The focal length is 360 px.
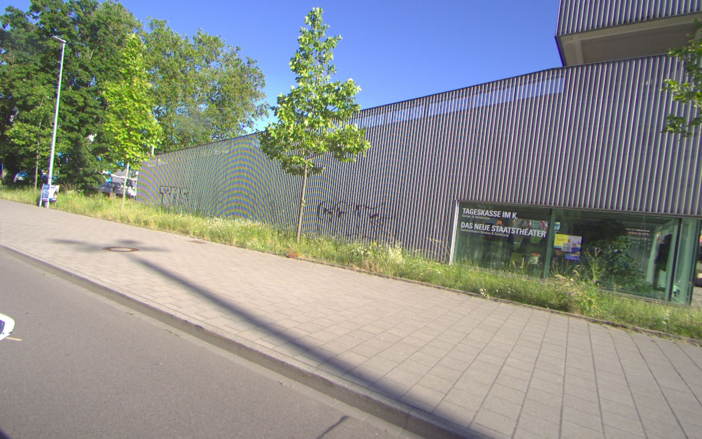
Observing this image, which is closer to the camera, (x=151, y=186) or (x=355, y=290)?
(x=355, y=290)

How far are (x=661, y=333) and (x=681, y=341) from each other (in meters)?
0.26

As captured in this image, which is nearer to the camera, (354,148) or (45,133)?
(354,148)

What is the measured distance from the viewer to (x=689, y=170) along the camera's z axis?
35.7 ft

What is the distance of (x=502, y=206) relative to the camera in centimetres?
1396

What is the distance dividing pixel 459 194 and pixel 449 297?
8.44 m

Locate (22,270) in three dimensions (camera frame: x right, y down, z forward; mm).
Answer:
(-6026, 716, 6590)

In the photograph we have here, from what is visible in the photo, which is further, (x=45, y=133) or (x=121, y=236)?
(x=45, y=133)

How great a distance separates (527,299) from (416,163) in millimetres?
9581

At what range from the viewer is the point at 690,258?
424 inches

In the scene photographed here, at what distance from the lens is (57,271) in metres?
6.41

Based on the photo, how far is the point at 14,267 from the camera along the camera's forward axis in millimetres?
6731

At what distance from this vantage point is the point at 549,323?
6.23 meters

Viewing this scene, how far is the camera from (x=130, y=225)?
15.2 m

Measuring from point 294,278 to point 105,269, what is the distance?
3.53m

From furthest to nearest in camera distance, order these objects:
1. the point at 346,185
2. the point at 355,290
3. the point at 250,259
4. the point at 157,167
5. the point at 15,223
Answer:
the point at 157,167 > the point at 346,185 > the point at 15,223 > the point at 250,259 > the point at 355,290

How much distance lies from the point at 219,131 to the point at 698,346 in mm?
43588

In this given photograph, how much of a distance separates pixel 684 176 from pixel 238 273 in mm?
13132

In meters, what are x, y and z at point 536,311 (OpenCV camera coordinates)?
(3.60, 1.54, 7.06)

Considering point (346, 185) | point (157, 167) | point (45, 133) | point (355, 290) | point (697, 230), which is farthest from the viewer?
point (157, 167)

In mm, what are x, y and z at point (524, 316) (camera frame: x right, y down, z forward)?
(3144, 1528, 6594)

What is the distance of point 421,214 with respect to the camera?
1598 cm

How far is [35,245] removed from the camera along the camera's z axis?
8.54 m
